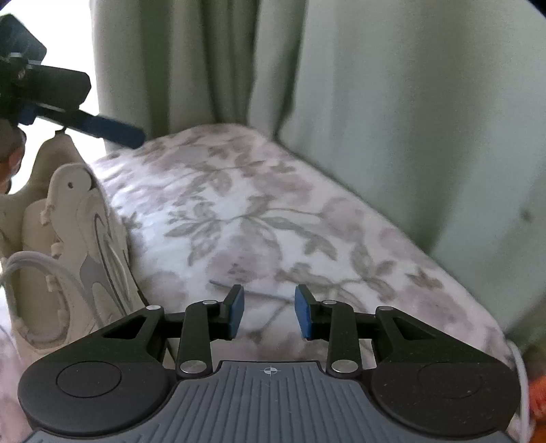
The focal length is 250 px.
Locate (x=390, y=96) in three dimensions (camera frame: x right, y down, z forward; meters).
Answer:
(0.105, -0.121, 0.187)

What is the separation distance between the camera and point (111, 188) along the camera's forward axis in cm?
27.8

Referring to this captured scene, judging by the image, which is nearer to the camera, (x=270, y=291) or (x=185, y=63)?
(x=270, y=291)

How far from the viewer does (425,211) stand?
0.225 metres

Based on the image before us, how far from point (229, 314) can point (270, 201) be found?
0.617 ft

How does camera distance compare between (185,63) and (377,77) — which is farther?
(185,63)

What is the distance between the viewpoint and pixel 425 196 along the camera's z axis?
21.7cm

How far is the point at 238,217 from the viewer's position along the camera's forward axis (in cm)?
25.1

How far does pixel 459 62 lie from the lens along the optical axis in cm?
12.4

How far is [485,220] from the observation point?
0.513ft

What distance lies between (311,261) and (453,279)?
0.145 m

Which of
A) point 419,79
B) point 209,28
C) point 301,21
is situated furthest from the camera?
point 209,28

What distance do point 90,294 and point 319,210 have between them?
0.734ft

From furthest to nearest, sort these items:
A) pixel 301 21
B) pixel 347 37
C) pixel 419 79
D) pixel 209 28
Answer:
pixel 209 28 > pixel 301 21 > pixel 347 37 > pixel 419 79

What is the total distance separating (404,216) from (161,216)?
0.252 metres

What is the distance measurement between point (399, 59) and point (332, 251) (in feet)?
0.601

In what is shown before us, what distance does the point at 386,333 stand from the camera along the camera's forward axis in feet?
0.245

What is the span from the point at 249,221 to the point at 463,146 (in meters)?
0.211

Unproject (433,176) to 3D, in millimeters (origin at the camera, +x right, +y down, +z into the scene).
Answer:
(151, -52, 200)

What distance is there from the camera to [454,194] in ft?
0.621

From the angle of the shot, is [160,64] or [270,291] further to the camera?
[160,64]

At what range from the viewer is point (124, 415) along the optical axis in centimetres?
3.3

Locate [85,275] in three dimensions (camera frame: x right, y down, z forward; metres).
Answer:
(-0.094, 0.022, 0.102)
